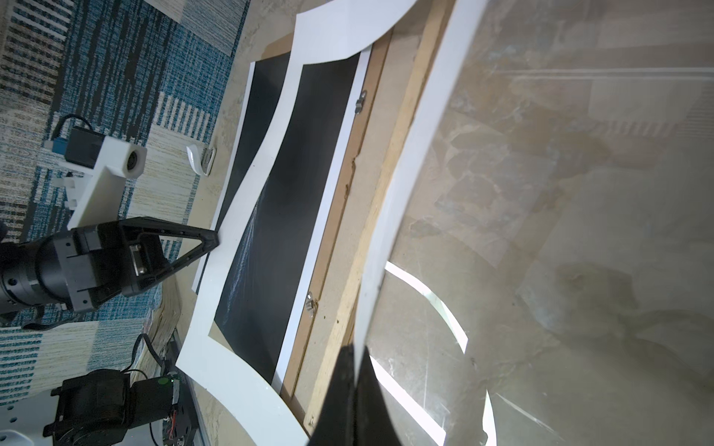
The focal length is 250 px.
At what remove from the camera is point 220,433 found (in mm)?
335

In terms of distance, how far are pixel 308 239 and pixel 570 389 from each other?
8.67 inches

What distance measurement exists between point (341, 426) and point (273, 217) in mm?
286

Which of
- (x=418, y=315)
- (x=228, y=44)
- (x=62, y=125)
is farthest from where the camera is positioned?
(x=228, y=44)

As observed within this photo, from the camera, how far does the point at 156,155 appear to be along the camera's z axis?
1.924 feet

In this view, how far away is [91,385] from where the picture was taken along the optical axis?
1.190 ft

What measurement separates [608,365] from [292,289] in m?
0.244

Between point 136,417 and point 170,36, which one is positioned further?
point 170,36

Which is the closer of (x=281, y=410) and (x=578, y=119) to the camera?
(x=578, y=119)

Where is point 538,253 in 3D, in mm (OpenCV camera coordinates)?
(101, 17, 137)

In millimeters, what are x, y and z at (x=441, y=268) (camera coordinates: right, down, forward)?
(60, 31, 172)

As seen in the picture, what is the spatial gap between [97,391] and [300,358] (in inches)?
13.89

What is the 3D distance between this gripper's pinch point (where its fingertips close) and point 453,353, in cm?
9.4

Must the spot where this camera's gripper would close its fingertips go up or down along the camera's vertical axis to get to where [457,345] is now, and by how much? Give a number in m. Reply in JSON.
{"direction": "down", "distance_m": 0.023}

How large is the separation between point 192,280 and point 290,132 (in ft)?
1.223

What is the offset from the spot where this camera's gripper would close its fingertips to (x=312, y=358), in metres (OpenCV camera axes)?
(-0.038, 0.074, 0.147)

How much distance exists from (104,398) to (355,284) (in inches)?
17.40

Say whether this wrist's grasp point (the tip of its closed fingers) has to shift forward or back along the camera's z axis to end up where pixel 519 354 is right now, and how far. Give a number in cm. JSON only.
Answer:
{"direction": "forward", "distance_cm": 4.1}

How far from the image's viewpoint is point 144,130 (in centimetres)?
56.0

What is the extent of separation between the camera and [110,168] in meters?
0.227

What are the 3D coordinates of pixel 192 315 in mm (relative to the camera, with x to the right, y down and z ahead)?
(-304, 169, 475)

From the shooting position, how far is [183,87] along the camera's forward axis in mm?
583

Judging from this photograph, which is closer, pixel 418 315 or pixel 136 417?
pixel 418 315

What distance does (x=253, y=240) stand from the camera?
350 millimetres

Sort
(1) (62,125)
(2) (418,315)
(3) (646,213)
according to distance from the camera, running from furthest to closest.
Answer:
1. (1) (62,125)
2. (2) (418,315)
3. (3) (646,213)

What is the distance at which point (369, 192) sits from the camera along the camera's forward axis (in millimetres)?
227

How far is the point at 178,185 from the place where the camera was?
633 millimetres
